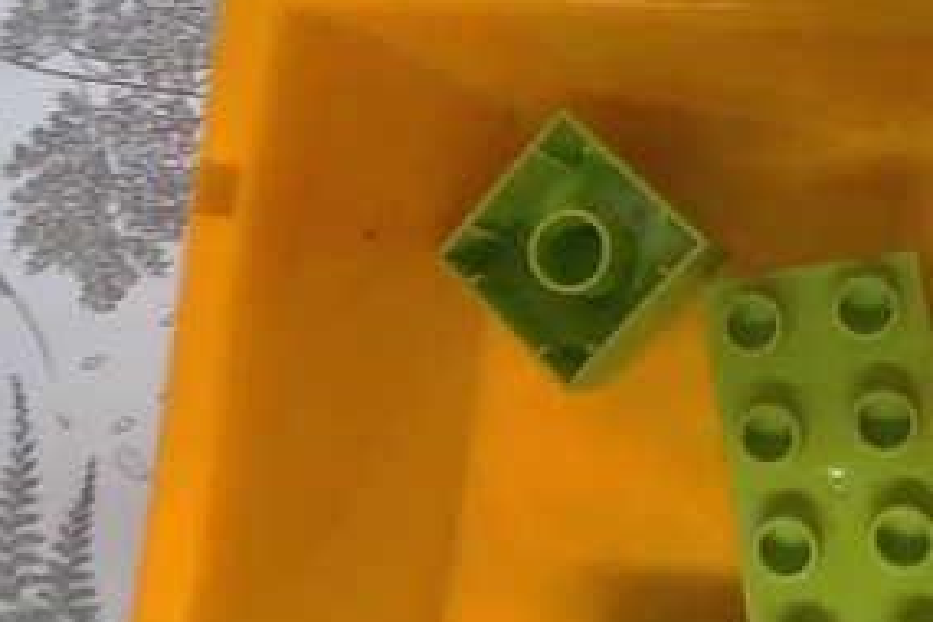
Operator: gripper aperture needed for the lime green lego at pixel [574, 247] (metres)?
Robot: 0.033 m
